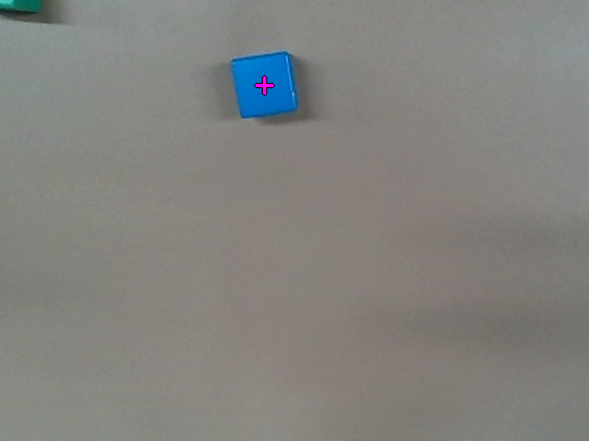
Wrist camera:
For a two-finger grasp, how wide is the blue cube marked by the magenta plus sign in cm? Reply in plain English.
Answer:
5.3 cm wide.
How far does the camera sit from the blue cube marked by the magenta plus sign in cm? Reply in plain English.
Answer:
Estimated at 49.8 cm.
